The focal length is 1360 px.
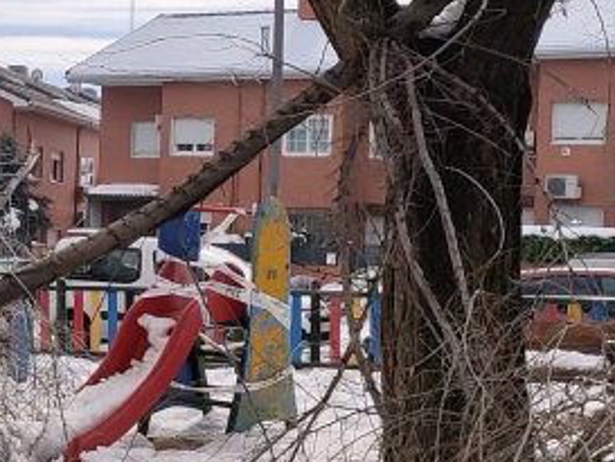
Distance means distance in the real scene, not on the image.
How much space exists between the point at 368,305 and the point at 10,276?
1.42m

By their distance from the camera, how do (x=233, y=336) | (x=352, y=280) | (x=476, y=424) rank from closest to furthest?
(x=476, y=424) < (x=352, y=280) < (x=233, y=336)

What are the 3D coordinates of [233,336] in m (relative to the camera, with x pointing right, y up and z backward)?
(-0.70, -1.01, -12.94)

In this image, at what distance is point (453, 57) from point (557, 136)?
31494 mm

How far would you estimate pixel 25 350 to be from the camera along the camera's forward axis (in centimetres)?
701

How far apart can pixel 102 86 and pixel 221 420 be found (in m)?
29.6

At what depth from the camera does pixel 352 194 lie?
17.7ft

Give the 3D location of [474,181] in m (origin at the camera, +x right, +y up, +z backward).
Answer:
(0.64, 0.19, -5.41)

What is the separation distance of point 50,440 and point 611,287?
1063cm

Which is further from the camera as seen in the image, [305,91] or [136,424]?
[136,424]

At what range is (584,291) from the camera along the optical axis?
623cm

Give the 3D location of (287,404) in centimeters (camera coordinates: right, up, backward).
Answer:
(-15, -130, -1025)

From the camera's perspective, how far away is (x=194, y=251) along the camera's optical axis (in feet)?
36.1

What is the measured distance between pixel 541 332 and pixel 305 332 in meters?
11.1

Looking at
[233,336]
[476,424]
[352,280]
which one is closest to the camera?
[476,424]

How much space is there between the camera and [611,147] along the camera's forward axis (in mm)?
36365

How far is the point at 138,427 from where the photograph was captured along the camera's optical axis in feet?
34.2

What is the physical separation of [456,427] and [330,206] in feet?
5.18

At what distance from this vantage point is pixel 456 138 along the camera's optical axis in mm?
5828

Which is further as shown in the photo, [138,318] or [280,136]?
[138,318]

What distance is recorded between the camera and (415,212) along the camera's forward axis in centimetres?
562

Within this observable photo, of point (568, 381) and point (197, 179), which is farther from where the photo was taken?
point (197, 179)

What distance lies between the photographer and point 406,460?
410cm
